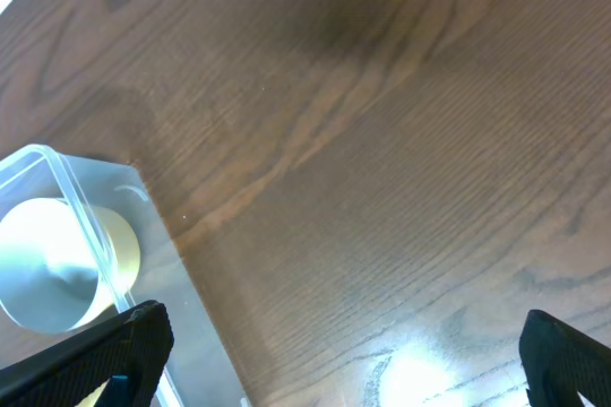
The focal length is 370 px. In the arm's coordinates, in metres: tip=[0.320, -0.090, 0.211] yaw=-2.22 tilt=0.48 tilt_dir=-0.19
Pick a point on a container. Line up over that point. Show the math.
Container: pixel (39, 173)
Spot straight below the gripper: (400, 242)
Offset right in the image ~ -0.293 m
Offset up in the image ~ 0.057 m
Image right, in the arm's axes = (cos(yaw), sin(yaw)) = (cos(-2.22), sin(-2.22)) = (-0.605, -0.797)
Image up, in the arm's axes = (-sin(yaw), cos(yaw)) = (0.797, -0.605)
Move = offset right * image right + offset up * image up = -0.293 * (-0.605, -0.797) + 0.057 * (0.797, -0.605) = (0.223, 0.199) m
Goal = tip + move = (0.320, -0.090) + (0.223, 0.199) = (0.543, 0.109) m
Distance to move = sqrt(0.223**2 + 0.199**2) = 0.299 m
Already lined up (within 0.02 m)? 0.299 >= 0.02, so no
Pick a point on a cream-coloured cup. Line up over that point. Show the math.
Cream-coloured cup: pixel (51, 289)
Spot straight below the gripper: (400, 242)
Offset right in the image ~ -0.333 m
Offset up in the image ~ -0.053 m
Image right, in the arm's axes = (cos(yaw), sin(yaw)) = (cos(-2.22), sin(-2.22)) = (-0.605, -0.797)
Image up, in the arm's axes = (-sin(yaw), cos(yaw)) = (0.797, -0.605)
Move = offset right * image right + offset up * image up = -0.333 * (-0.605, -0.797) + (-0.053) * (0.797, -0.605) = (0.159, 0.297) m
Goal = tip + move = (0.320, -0.090) + (0.159, 0.297) = (0.479, 0.207) m
Distance to move = sqrt(0.159**2 + 0.297**2) = 0.337 m
Already lined up (within 0.02 m)? 0.337 >= 0.02, so no
